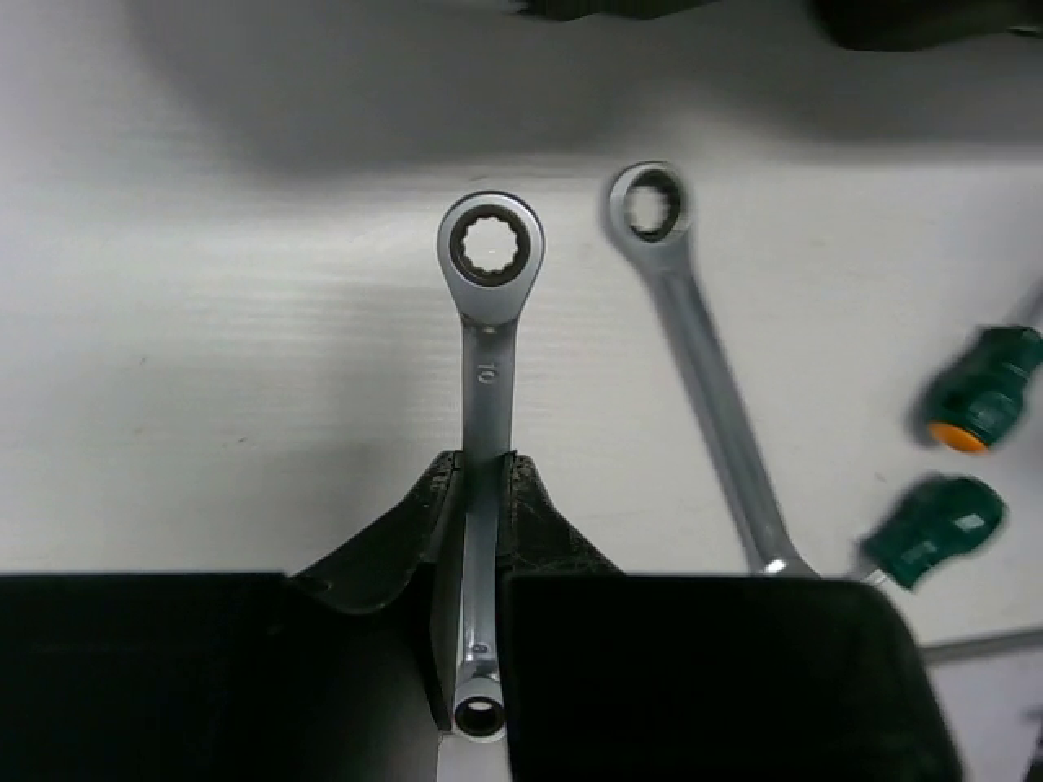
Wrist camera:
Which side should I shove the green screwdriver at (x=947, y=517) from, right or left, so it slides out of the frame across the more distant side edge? right
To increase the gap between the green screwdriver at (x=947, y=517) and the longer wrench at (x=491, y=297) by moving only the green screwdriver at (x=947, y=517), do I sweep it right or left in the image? right
